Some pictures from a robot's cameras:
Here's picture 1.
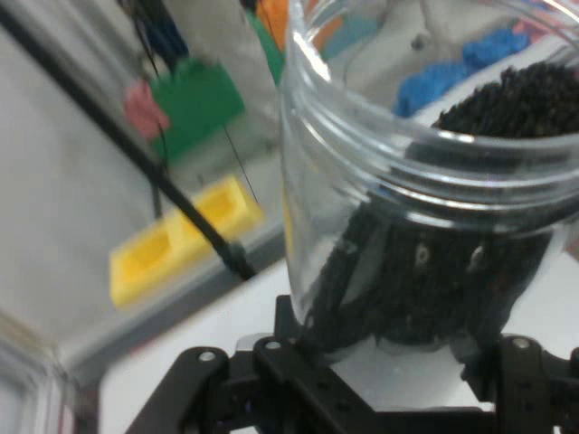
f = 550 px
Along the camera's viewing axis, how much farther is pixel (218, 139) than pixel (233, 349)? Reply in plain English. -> The gap is 2.18 m.
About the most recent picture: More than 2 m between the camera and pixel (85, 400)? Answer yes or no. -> no
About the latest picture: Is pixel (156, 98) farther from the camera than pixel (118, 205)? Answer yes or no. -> yes
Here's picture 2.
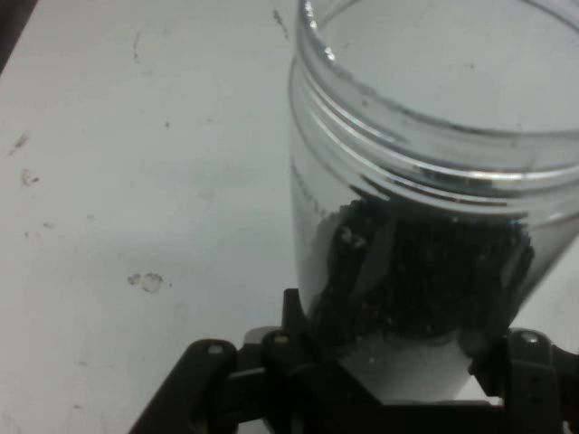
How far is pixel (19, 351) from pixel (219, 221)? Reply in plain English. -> My estimate is 0.14 m.
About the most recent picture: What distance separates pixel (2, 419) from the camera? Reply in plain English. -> Approximately 0.29 m.
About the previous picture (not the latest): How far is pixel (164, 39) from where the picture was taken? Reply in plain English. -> Roughly 2.45 m from the viewpoint.
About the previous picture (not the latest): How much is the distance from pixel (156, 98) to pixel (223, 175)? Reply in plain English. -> It's about 0.49 m.
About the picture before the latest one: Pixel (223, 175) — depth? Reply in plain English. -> Its depth is about 2.62 m.
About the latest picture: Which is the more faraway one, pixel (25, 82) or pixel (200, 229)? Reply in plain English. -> My answer is pixel (25, 82).
